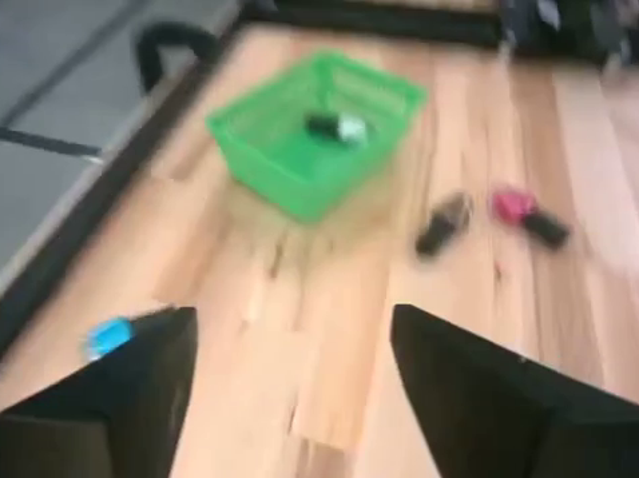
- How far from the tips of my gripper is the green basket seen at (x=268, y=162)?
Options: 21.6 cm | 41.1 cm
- 21.6 cm
